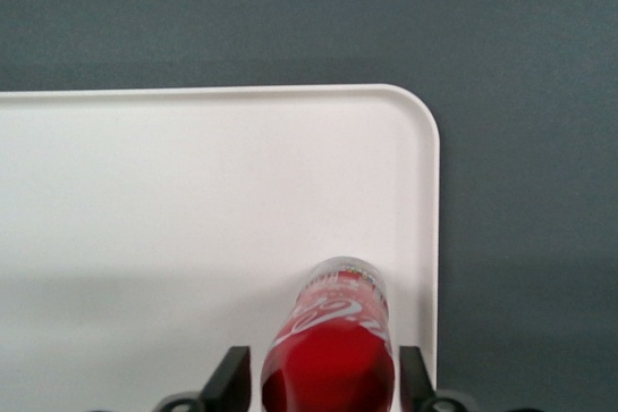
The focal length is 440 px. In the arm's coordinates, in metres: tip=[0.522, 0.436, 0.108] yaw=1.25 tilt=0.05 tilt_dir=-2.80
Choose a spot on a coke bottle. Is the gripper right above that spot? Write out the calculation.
Coke bottle: pixel (324, 369)
Where the gripper would land: (319, 367)
Gap right in the image ≈ 0.002 m
Gap up in the image ≈ 0.003 m
Image right, in the arm's axes = (cos(yaw), sin(yaw)) = (cos(1.25), sin(1.25)) = (0.315, 0.949)
Image up, in the arm's axes = (-sin(yaw), cos(yaw)) = (-0.949, 0.315)
Move = gap right × image right + gap up × image up = 0.002 × (0.315, 0.949) + 0.003 × (-0.949, 0.315) = (-0.002, 0.003) m
Goal = tip + move = (0.522, 0.436) + (-0.002, 0.003) = (0.520, 0.439) m
Length of the move = √((-0.002)² + 0.003²) = 0.004 m
Lined up (within 0.02 m)? 0.004 < 0.02, so yes
